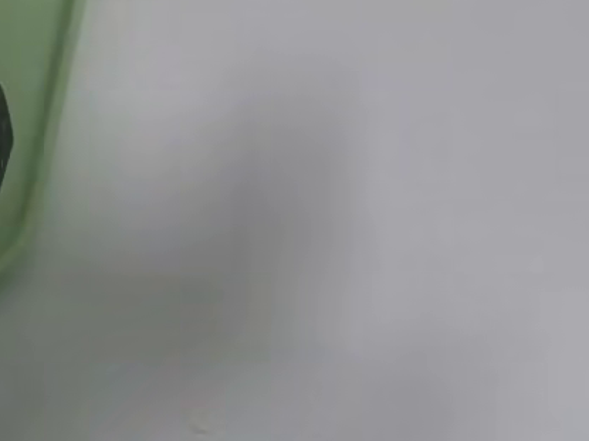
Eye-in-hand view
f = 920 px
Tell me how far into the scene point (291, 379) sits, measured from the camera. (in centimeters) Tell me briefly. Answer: The range from the camera to point (291, 379) is 25.0 cm.
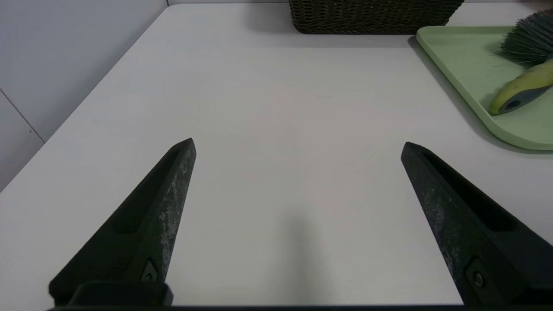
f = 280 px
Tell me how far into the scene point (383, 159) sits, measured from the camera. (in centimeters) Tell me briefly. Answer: The range from the camera to point (383, 159) is 24.3 cm.
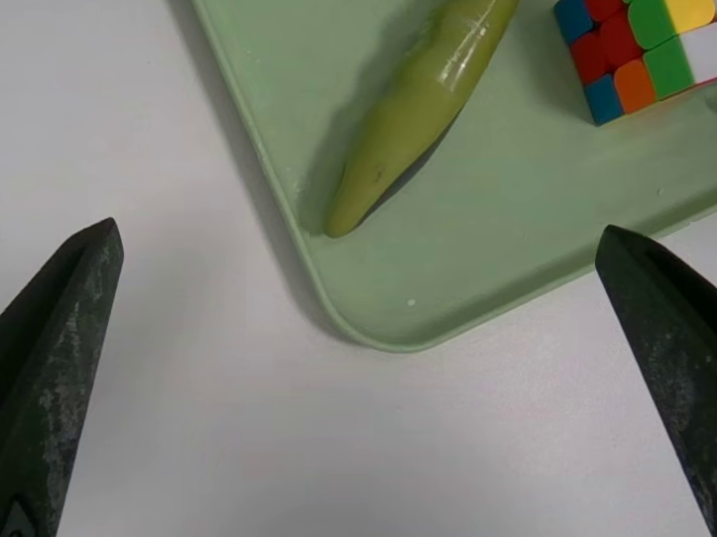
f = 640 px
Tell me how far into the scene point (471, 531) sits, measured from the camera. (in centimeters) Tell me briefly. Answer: The range from the camera to point (471, 531) is 25.4 cm.
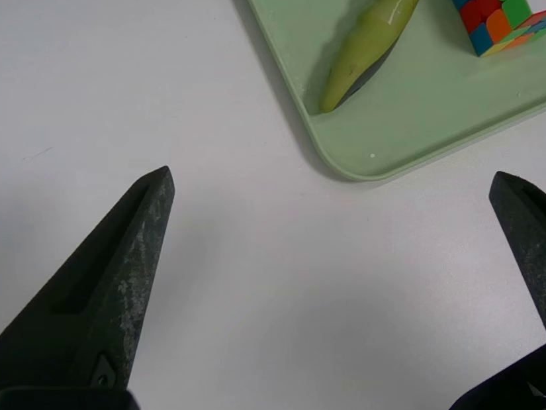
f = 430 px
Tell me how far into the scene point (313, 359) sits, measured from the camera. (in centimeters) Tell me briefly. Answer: The range from the camera to point (313, 359) is 25.2 cm.
